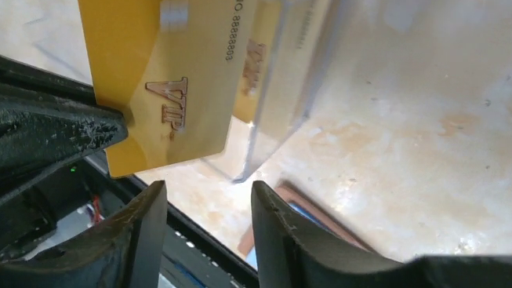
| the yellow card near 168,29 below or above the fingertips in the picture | above |
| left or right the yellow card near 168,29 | left |
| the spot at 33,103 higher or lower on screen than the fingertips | higher |
